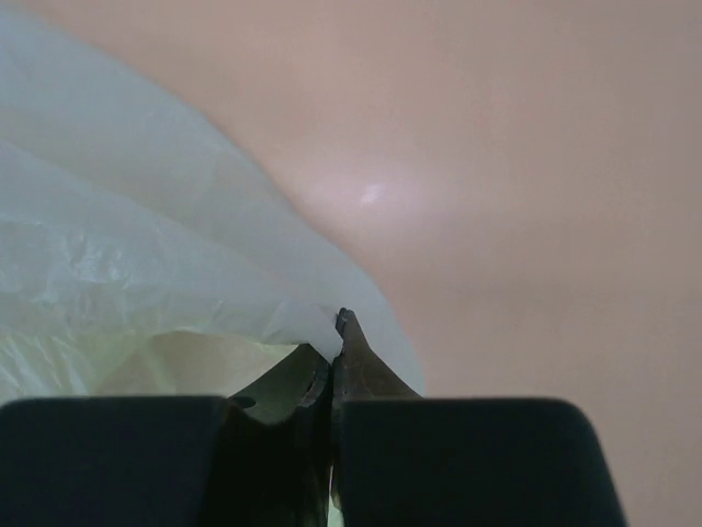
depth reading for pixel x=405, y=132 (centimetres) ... 21
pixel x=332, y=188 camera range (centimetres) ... 21
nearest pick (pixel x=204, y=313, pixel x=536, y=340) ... pixel x=204, y=313
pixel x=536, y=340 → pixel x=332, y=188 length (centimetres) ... 14
